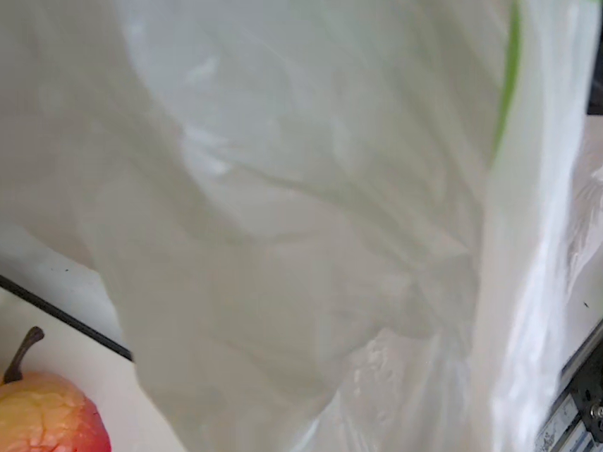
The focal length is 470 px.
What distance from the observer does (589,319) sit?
1.269 feet

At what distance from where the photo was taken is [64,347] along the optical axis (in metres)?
0.240

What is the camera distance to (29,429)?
19.2 centimetres

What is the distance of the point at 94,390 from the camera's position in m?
0.241

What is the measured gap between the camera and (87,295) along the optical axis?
25.2 centimetres

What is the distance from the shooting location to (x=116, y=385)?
24.4cm

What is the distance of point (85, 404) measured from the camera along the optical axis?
208mm

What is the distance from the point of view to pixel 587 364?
14.60 inches

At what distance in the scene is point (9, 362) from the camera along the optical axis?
0.234 m
